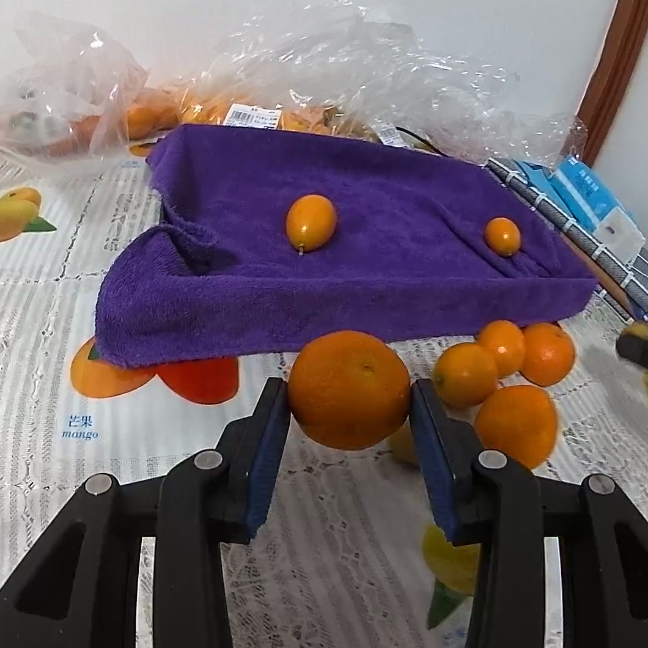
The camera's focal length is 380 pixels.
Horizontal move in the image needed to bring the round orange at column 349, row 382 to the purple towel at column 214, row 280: left.
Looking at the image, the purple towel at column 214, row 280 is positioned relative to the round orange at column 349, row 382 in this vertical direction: up.
